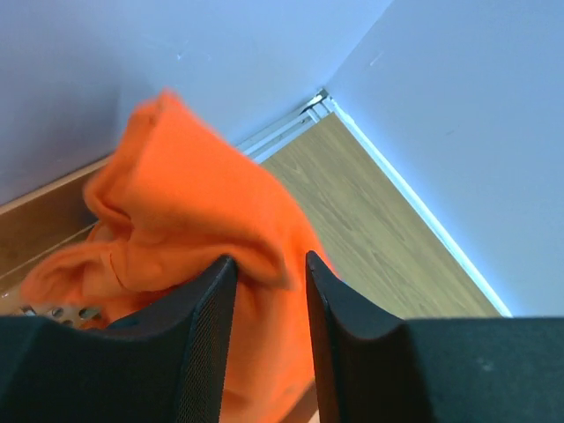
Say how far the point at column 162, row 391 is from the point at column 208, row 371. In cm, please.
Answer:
3.2
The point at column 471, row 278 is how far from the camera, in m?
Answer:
0.660
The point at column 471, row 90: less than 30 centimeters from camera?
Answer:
No.
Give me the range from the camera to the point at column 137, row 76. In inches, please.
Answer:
9.4
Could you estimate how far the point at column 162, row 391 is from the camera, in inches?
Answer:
2.4
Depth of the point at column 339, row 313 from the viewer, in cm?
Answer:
8.1
